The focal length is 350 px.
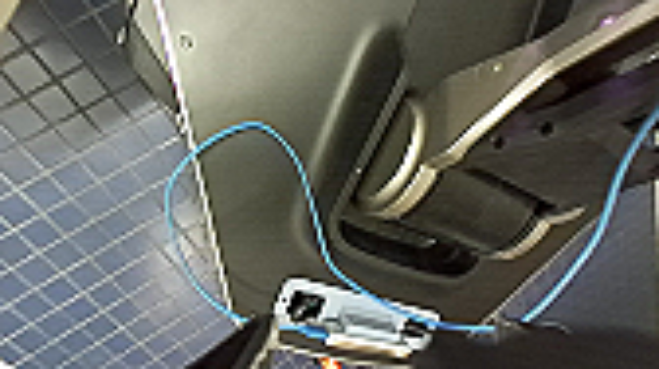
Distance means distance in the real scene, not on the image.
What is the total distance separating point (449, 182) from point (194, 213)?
509 mm

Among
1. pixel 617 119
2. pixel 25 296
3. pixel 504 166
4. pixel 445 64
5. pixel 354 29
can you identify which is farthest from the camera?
pixel 25 296

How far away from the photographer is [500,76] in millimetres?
251

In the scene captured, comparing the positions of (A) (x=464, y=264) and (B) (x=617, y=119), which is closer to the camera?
(B) (x=617, y=119)

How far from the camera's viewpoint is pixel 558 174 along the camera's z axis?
0.26 metres

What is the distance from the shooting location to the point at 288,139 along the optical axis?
1.093ft

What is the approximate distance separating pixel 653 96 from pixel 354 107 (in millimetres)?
215

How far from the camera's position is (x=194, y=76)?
0.29 metres

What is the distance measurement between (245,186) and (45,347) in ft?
2.09

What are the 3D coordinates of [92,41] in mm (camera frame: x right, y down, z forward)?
(-354, -233, 527)

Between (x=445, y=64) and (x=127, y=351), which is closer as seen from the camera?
(x=445, y=64)

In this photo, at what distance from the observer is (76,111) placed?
0.55 meters

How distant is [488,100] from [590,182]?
10.4 cm

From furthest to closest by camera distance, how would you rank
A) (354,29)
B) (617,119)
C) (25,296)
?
(25,296), (354,29), (617,119)

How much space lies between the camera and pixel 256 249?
1.131 feet

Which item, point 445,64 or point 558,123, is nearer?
point 558,123

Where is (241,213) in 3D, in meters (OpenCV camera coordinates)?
(-0.080, 0.018, 0.333)

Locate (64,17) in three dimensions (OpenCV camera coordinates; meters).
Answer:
(-0.383, -0.260, 0.508)

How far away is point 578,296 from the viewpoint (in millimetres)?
1125

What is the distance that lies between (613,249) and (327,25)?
4.074 feet

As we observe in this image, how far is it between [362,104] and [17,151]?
1.840ft

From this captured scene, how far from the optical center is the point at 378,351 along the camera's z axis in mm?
395

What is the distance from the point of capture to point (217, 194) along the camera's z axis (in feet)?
1.06
